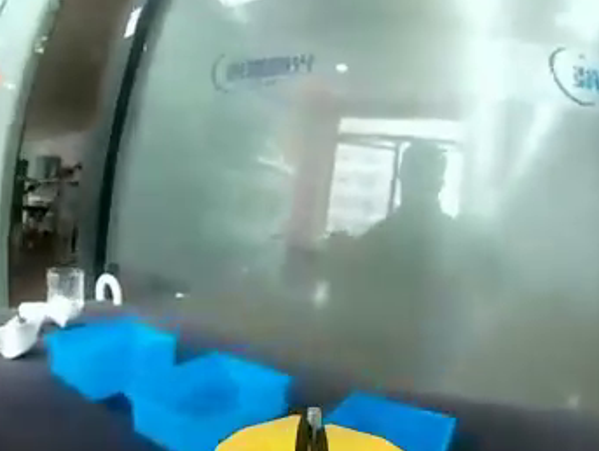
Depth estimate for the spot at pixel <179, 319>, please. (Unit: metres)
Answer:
0.739 metres or so.
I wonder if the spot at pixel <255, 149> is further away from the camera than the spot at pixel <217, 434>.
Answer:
yes
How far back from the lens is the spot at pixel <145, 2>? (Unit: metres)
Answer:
I'd say 0.826 metres.
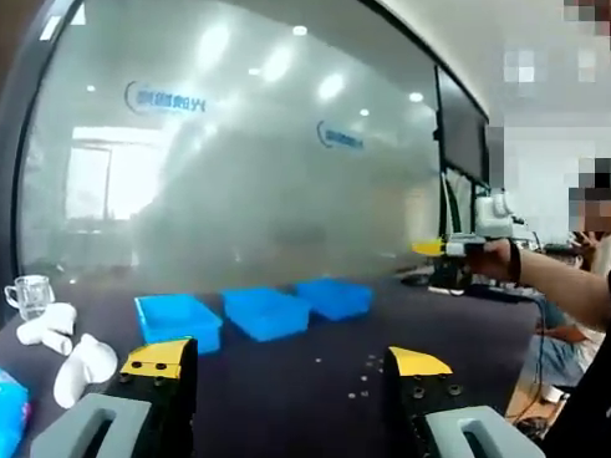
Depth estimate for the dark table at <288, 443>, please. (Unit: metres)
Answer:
0.184 metres or so.
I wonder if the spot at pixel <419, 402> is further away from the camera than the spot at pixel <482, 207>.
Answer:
no
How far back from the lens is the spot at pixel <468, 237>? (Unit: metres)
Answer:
I'd say 0.388 metres.
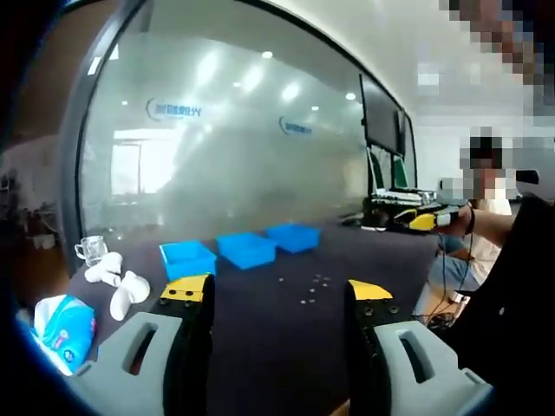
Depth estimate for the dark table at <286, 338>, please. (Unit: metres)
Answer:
0.206 metres or so.
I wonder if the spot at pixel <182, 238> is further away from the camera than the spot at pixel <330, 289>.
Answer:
yes
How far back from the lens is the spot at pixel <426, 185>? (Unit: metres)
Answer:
I'd say 2.582 metres.
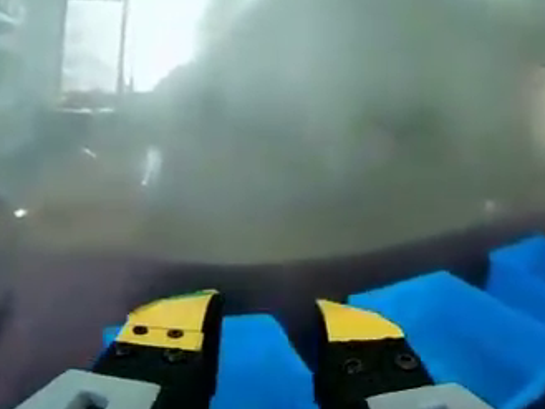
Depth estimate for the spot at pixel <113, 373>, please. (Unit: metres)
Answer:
0.069 metres or so.
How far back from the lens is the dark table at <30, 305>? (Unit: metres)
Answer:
I'd say 0.290 metres.
